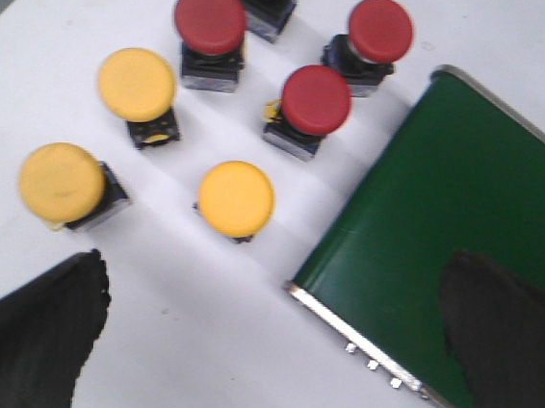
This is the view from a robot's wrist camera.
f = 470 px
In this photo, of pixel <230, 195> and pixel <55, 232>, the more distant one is pixel <55, 232>.
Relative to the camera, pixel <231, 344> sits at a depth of 297 mm.
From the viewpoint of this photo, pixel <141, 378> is 288 mm away.
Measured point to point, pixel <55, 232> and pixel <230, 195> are 128 mm apart.
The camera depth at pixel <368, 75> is 287 mm.
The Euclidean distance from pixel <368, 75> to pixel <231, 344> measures 185 mm.
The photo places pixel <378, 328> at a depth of 240 mm.
